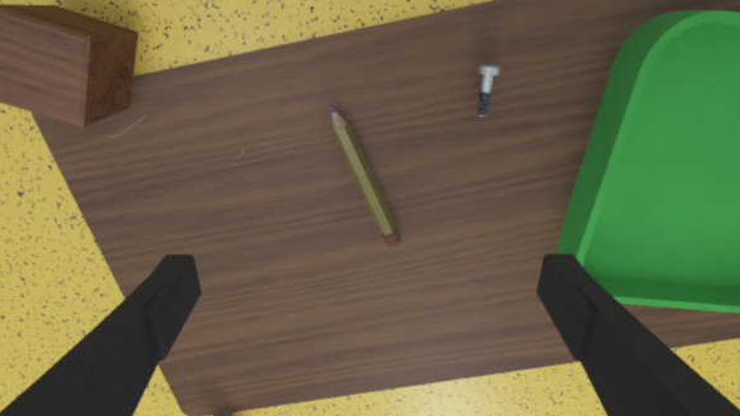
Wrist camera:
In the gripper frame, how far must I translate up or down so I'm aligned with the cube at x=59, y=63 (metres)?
0.044 up
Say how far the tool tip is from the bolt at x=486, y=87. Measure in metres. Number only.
0.140
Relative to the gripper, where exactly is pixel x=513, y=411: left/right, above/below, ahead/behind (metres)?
0.115 right, then 0.229 down, then 0.122 forward
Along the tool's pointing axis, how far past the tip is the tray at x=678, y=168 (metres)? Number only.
0.127
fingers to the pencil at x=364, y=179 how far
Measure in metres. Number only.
0.122
